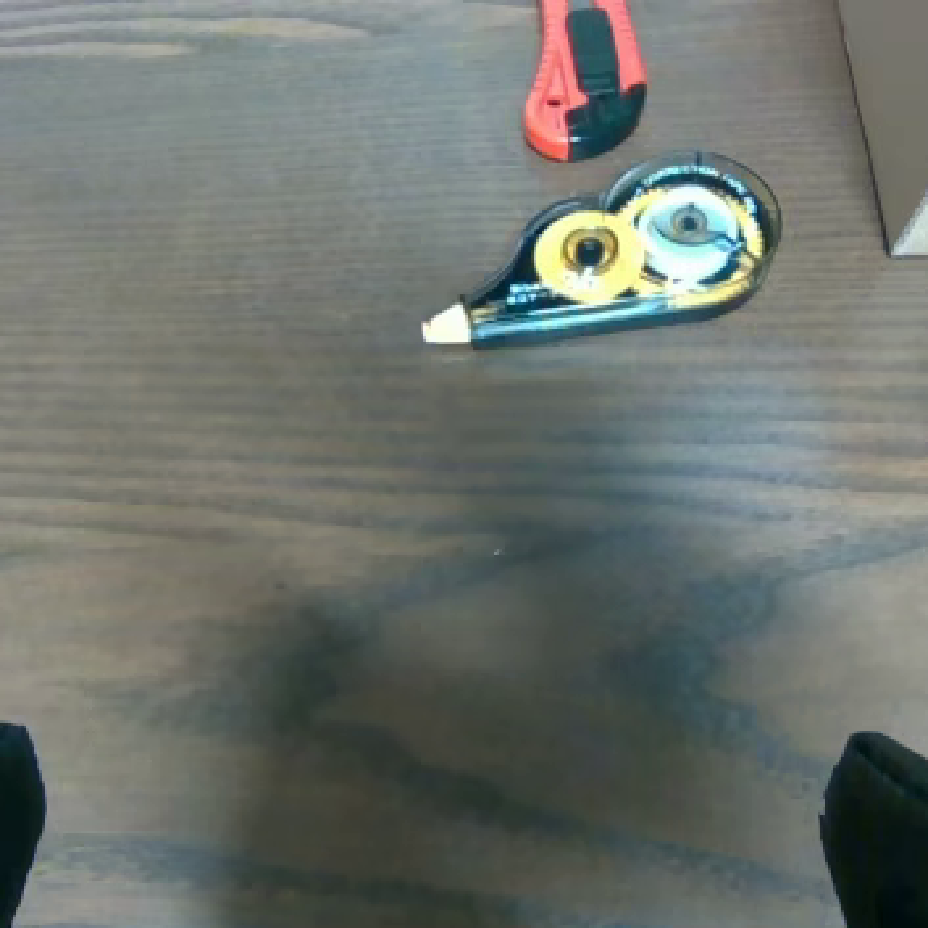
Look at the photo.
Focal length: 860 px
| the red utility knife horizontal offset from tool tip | right by 51 mm |
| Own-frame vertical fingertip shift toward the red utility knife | up |
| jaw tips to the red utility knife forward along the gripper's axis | 219 mm |
